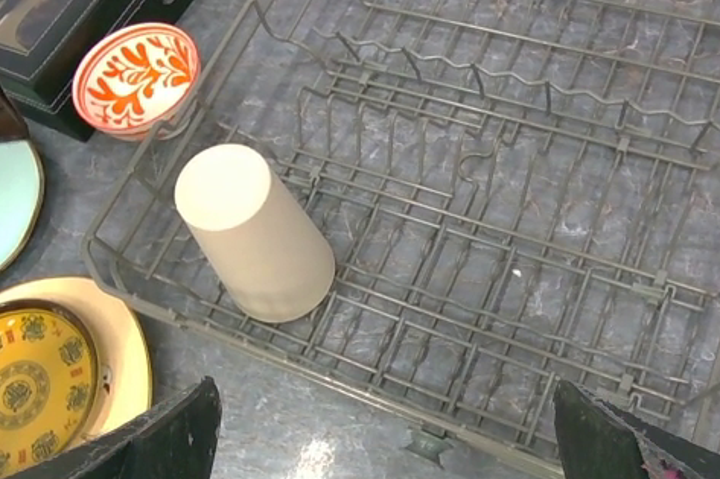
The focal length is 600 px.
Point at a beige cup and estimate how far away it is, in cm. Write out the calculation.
Position in the image: (265, 248)
Opposite edges: (210, 264), (296, 201)
Span in pixels = sqrt((296 - 210)^2 + (264 - 201)^2) = 107 px
True span: about 6.9 cm
Distance = focal length * true span / span in pixels = 600 * 6.9 / 107 = 38.7 cm
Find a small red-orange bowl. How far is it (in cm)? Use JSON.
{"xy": [137, 78], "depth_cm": 55.2}
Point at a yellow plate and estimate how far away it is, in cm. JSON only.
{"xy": [5, 397], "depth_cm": 46.7}
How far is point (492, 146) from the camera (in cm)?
50.3
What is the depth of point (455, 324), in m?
0.452
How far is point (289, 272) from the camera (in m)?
0.408
